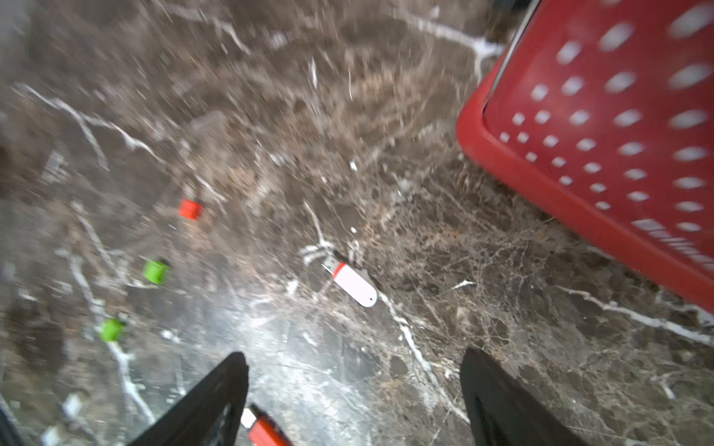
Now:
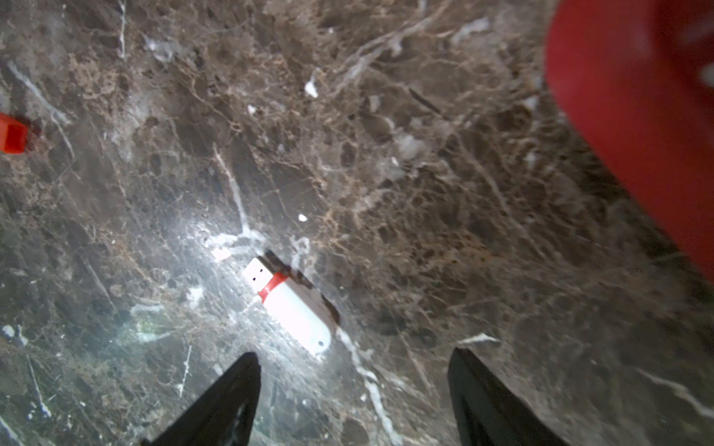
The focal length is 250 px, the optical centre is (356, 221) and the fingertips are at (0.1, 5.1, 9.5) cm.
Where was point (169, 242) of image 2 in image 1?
[277, 256]
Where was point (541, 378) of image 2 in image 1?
[505, 303]
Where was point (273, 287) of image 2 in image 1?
[339, 270]
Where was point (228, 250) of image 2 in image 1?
[312, 255]
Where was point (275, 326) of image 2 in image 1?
[341, 298]
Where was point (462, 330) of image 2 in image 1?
[452, 280]
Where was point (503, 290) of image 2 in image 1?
[470, 252]
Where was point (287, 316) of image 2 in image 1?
[349, 285]
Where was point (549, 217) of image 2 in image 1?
[484, 208]
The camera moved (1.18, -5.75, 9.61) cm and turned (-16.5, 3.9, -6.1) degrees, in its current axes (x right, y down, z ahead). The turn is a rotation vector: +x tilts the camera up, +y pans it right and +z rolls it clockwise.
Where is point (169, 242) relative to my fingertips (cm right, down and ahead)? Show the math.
Same point in image 1: (277, 256)
Lens distortion: small
Without the rotation = (277, 256) rotated by (16.5, -3.9, 6.1) degrees = (258, 174)
Disparity in x = 258 − 169 = 89 px
Pixels from centre = 258 − 356 = -98 px
Depth = (focal length × move right − pixels from centre × move ahead) / disparity = (250 × 1.18 − (-98) × 9.61) / 89 = (295 − (-941.78)) / 89 = 1236.78 / 89 = 13.9 cm
Right of the camera = (x − centre x) × depth / focal length = (169 − 356) × 13.9 / 250 = -10.4 cm
Down from the camera = (y − centre y) × depth / focal length = (242 − 221) × 13.9 / 250 = 1.2 cm
Offset = (right, down, depth) − fingertips = (-10.4, 1.2, 13.9) − (0.1, 5.1, 9.5) = (-10.5, -3.9, 4.4) cm
Between the fingers? no
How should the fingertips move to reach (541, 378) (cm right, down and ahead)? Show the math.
Same point in image 1: (505, 303)
Lens distortion: small
Without the rotation = (505, 303) rotated by (16.5, -3.9, 6.1) degrees = (470, 240)
Disparity in y = 240 − 378 = -138 px
Pixels from centre = 240 − 221 = 19 px
Depth = (focal length × move down − pixels from centre × move ahead) / disparity = (250 × (-5.75) − 19 × 9.61) / (-138) = (-1437.5 − 182.59) / (-138) = -1620.09 / (-138) = 11.7 cm
Right of the camera ≈ 8.7 cm
Down from the camera ≈ 6.9 cm
Offset = (right, down, depth) − fingertips = (8.7, 6.9, 11.7) − (0.1, 5.1, 9.5) = (8.6, 1.8, 2.2) cm
Between the fingers? no
